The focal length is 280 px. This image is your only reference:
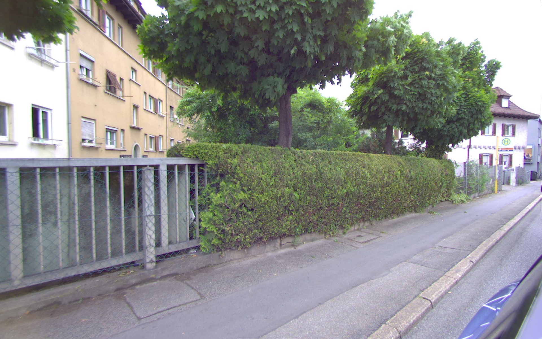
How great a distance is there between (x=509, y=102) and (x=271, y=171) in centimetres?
3459

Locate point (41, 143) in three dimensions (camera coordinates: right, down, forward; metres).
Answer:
(-8.29, -0.79, 10.30)

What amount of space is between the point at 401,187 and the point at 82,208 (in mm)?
6785

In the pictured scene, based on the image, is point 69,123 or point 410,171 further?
point 69,123

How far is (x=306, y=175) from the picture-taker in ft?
15.4

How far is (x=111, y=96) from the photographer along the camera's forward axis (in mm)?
15638

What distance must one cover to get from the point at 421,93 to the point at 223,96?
5033 millimetres

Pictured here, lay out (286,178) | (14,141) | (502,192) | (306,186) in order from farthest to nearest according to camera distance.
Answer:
1. (502,192)
2. (14,141)
3. (306,186)
4. (286,178)

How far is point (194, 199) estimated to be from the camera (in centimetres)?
375

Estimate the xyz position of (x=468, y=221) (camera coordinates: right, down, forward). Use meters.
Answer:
(5.28, 1.39, 7.35)

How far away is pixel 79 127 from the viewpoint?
1263cm

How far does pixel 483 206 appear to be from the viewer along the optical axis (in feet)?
33.5

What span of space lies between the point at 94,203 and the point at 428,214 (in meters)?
8.20

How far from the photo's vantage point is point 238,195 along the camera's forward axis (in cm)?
377

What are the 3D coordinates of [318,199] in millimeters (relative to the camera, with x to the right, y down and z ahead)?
(900, 560, 4901)

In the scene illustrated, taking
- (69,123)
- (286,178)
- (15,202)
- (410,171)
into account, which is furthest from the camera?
(69,123)

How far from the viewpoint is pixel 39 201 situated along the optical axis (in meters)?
2.59

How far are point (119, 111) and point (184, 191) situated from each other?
1485cm

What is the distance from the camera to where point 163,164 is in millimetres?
3293

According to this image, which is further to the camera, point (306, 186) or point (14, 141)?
point (14, 141)

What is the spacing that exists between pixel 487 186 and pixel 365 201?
478 inches

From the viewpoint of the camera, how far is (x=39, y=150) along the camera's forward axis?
10.2 meters

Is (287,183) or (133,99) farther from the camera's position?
(133,99)
